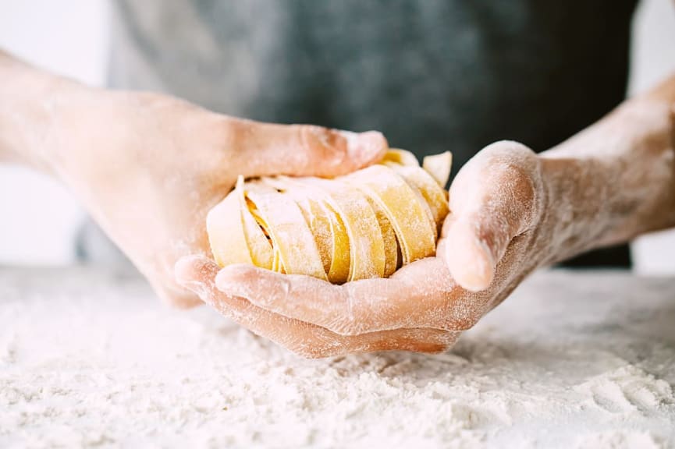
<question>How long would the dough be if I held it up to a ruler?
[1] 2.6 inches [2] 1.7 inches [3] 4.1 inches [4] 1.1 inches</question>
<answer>3</answer>
